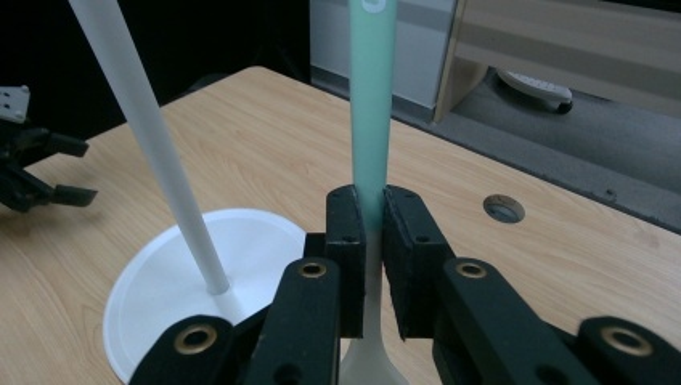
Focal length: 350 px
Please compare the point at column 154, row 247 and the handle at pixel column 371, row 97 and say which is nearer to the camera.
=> The handle at pixel column 371, row 97.
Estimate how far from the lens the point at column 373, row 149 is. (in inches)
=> 3.7 in.
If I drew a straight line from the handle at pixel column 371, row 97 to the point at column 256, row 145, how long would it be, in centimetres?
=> 46.0 cm.
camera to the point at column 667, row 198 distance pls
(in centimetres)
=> 134.5 cm.
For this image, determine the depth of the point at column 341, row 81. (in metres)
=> 1.924 m.
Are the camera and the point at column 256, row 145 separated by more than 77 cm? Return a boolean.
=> False
